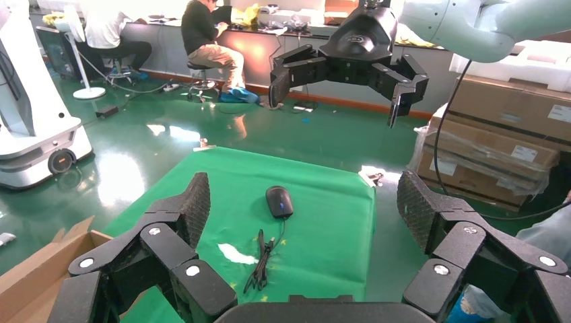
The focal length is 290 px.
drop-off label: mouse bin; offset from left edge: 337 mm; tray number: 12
Prompt: What's the depth of the mouse at (279, 201) in this frame in meters?
Response: In this image, the depth of the mouse at (279, 201) is roughly 0.7 m.

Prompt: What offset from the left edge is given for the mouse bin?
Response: The offset from the left edge is 337 mm.

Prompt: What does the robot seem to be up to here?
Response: Reaching for a computer mouse

Prompt: Estimate the distance from the camera to pixel (114, 103). Report lengths in meters.
Response: Pixel (114, 103) is at a depth of 3.3 m.

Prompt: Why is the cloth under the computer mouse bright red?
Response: The cloth under the mouse is actually green, not red.

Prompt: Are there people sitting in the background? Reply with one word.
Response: Yes

